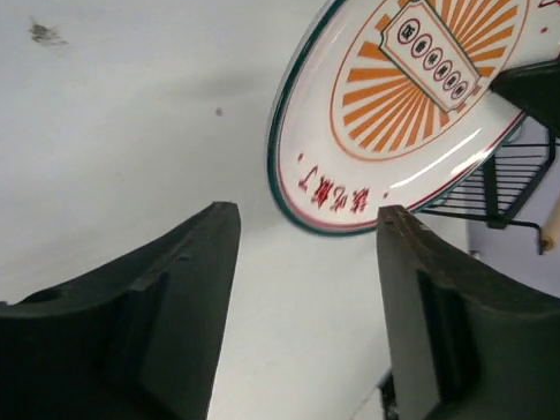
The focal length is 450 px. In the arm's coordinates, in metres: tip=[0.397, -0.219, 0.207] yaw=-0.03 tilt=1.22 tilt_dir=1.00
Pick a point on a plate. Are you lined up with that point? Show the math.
Plate: pixel (437, 50)
Going straight down, the gripper lands at: (56, 199)
Offset right in the picture ~ 0.075 m
Offset up in the picture ~ 0.070 m
Picture right, in the arm's axes = (cos(yaw), sin(yaw)) = (cos(-0.03), sin(-0.03)) = (1.000, -0.030)
Picture up, in the arm's axes = (-sin(yaw), cos(yaw)) = (0.030, 1.000)
Move = offset right * picture right + offset up * picture up = 0.075 * (1.000, -0.030) + 0.070 * (0.030, 1.000) = (0.077, 0.068) m
Target = tip + move = (0.397, -0.219) + (0.077, 0.068) = (0.474, -0.151) m
Distance to move = sqrt(0.077**2 + 0.068**2) = 0.103 m
Lined up (within 0.02 m)? 0.103 >= 0.02, so no
